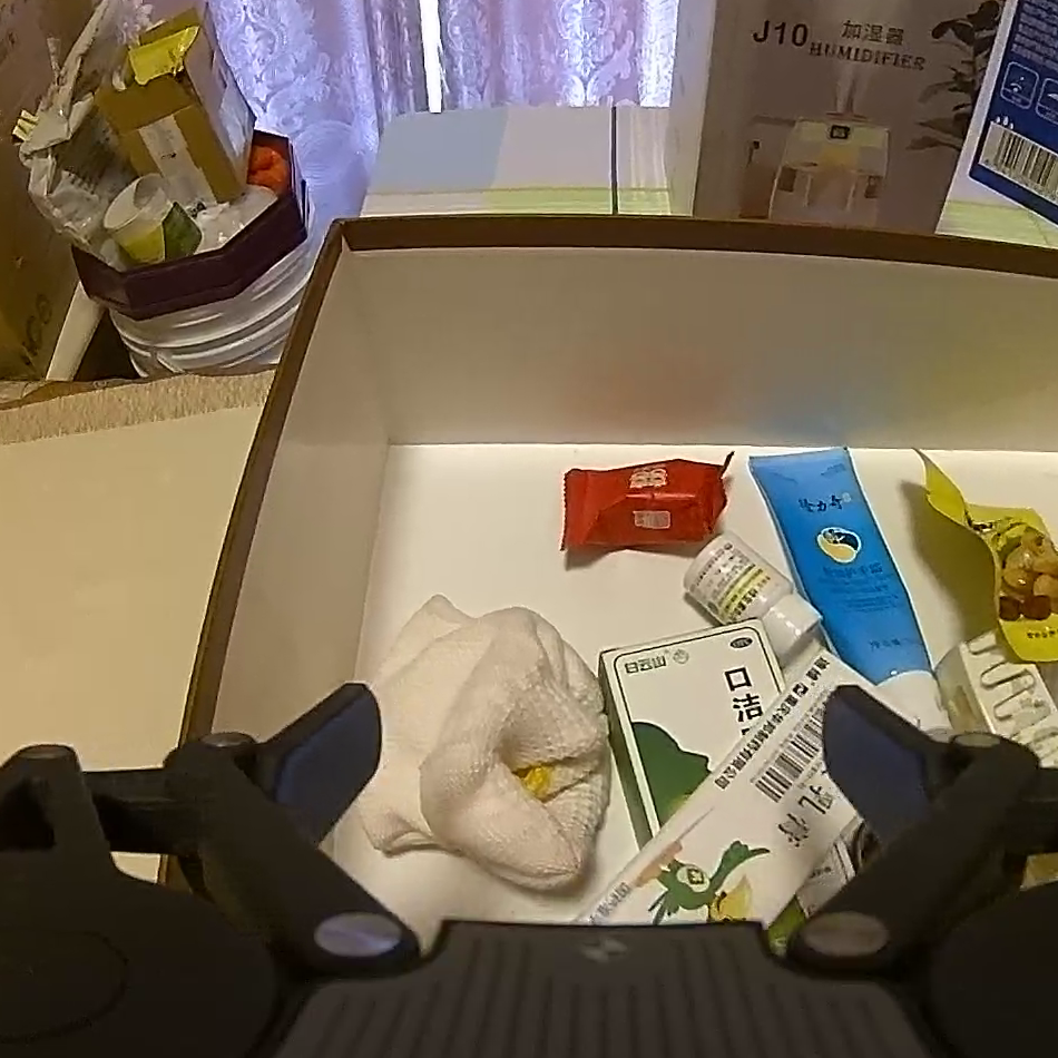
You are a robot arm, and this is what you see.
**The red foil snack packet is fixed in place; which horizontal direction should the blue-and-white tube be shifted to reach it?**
left

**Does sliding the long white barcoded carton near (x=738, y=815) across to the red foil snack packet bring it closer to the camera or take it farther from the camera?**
farther

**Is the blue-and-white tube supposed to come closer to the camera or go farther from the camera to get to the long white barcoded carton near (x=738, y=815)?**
closer

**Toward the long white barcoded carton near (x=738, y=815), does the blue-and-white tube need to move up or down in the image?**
down

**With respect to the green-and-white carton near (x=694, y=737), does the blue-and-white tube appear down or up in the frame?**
up

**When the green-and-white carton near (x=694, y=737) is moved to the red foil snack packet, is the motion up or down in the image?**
up

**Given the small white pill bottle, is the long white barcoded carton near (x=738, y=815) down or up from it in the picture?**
down

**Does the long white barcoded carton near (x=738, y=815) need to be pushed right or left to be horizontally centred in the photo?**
left

